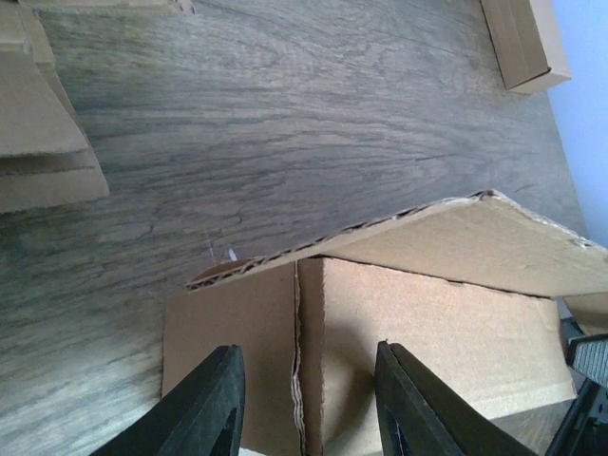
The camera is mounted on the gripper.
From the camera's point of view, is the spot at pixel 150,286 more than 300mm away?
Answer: No.
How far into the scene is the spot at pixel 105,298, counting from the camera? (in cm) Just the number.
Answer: 14.7
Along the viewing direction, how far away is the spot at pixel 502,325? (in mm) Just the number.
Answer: 148
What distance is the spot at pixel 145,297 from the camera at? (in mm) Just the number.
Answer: 156
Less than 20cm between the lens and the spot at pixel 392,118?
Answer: No.
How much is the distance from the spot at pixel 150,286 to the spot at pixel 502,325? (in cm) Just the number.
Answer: 14.6
